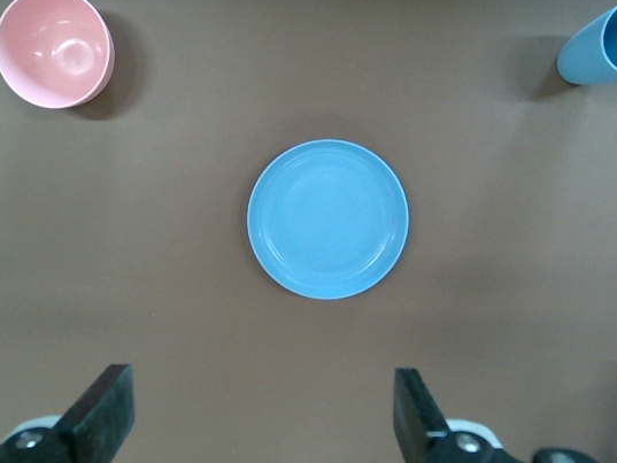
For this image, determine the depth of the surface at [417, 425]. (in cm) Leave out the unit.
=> 12.1
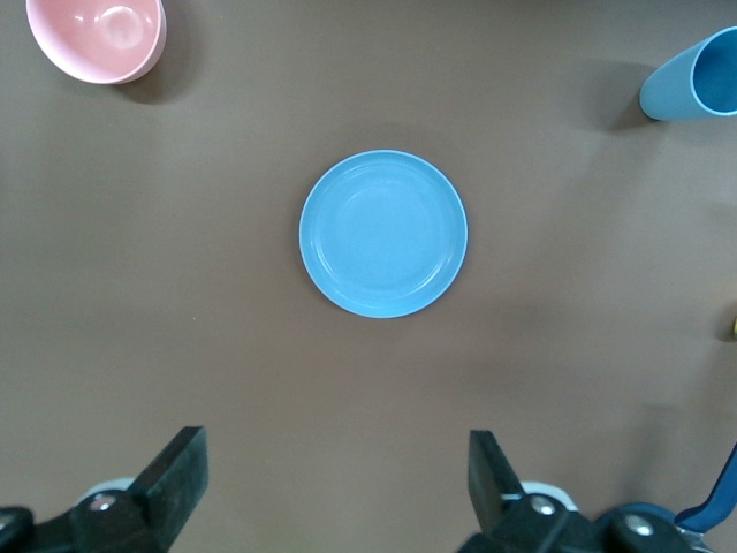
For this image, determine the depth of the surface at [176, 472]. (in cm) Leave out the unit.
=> 12.7
